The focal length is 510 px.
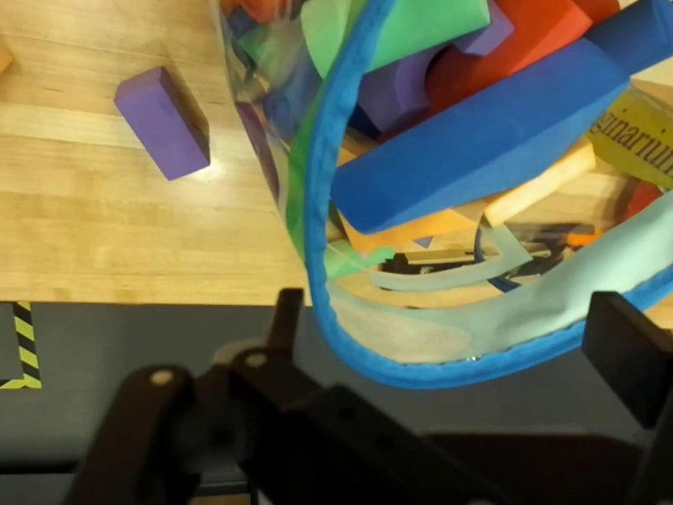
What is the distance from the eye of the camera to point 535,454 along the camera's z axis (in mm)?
88

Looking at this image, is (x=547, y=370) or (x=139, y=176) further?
(x=547, y=370)

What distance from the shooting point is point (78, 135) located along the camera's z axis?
41.7cm

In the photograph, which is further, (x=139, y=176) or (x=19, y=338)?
(x=19, y=338)

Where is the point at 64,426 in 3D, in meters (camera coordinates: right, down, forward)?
(-1.082, 0.693, 2.087)

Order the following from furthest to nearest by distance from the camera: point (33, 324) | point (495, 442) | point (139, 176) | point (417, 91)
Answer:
point (33, 324) → point (139, 176) → point (417, 91) → point (495, 442)

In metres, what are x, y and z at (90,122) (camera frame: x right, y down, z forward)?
(-0.194, -0.103, 0.413)

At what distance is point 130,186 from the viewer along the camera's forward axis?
1.480ft

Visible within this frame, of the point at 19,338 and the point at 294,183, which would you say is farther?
the point at 19,338

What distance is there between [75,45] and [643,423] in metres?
0.416

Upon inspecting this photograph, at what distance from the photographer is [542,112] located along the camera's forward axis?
0.253m

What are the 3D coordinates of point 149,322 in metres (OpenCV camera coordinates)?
(-0.669, 0.253, 1.867)

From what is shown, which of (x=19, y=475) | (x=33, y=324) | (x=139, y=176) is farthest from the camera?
(x=19, y=475)

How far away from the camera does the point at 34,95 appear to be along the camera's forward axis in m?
0.393

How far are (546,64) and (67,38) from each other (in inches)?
12.92

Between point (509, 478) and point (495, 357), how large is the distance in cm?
19.2

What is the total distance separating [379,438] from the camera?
0.083 m

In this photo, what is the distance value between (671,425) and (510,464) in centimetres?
2.9

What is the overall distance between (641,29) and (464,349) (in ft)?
0.687

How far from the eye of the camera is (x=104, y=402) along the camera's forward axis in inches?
80.79

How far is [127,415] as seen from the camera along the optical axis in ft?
0.313

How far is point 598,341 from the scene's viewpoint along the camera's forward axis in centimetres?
15.0

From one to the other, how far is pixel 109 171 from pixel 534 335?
0.358 meters
